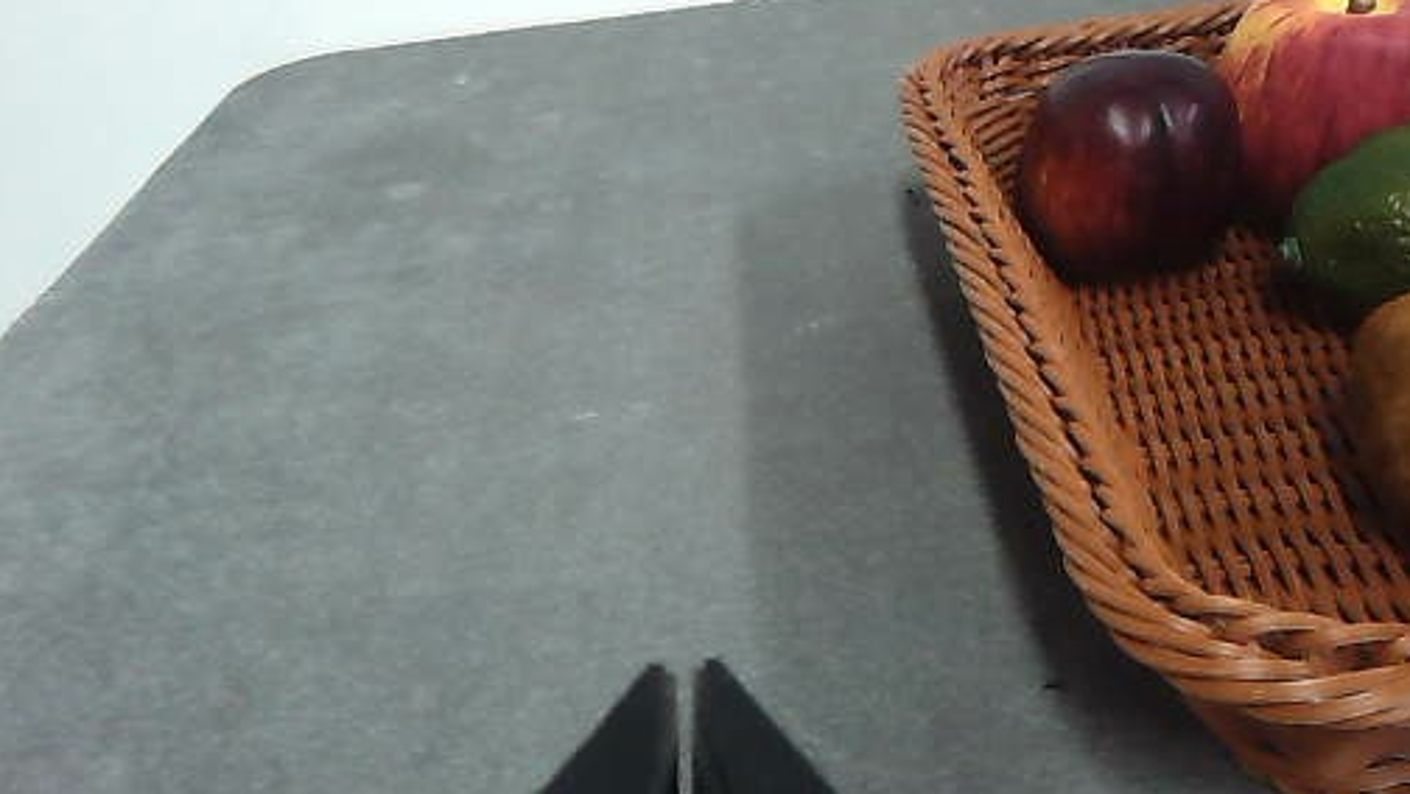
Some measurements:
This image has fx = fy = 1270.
Would the dark purple fruit go between two walls 3 cm apart? Yes or no? Answer: No
How far does the camera sit from the dark purple fruit in centimetres? Answer: 34.6 cm
What's the distance between the red apple at column 1355, row 54 and the dark purple fruit at column 1134, row 160 in centimetres? Answer: 6.3 cm
Give me the range from the camera to the red apple. Measure in centimetres. Answer: 34.1 cm
